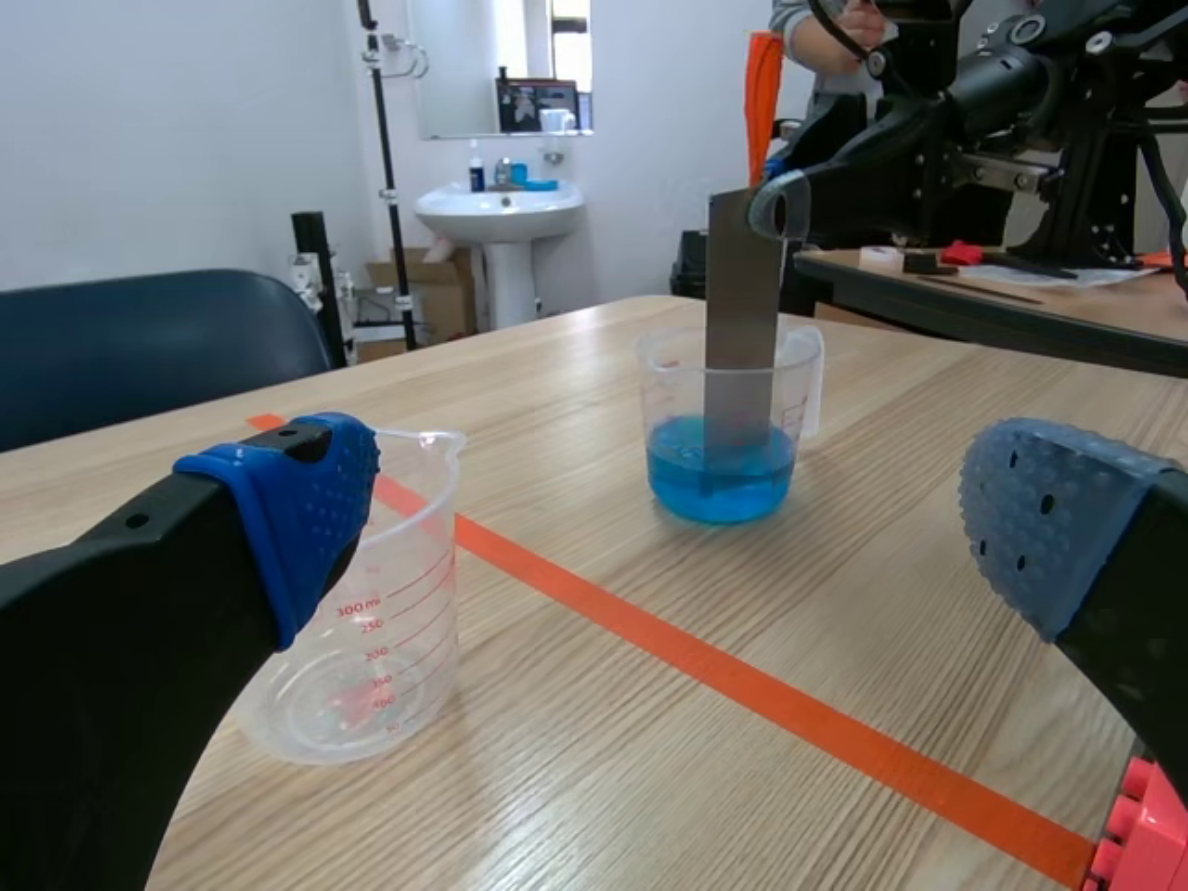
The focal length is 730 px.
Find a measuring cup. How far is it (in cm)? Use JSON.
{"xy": [368, 672], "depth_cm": 21.7}
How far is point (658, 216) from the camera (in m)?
2.53
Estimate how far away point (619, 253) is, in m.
2.60
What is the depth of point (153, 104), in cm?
177.8
